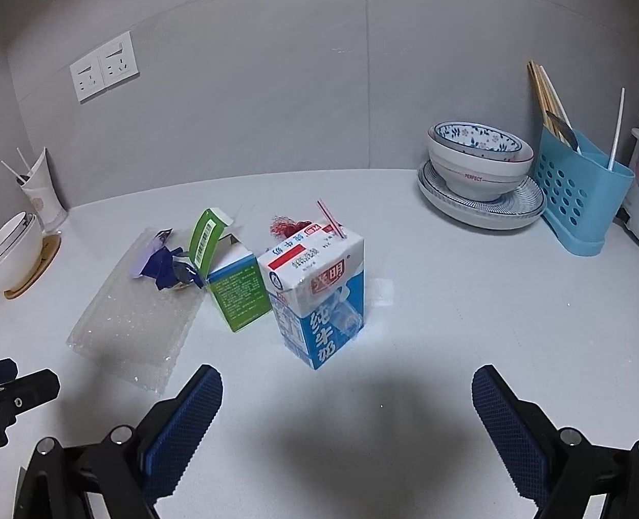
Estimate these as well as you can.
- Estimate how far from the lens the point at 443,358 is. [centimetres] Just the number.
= 25.0
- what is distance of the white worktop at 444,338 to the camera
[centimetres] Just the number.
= 26.6
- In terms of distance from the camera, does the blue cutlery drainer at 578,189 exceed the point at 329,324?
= Yes
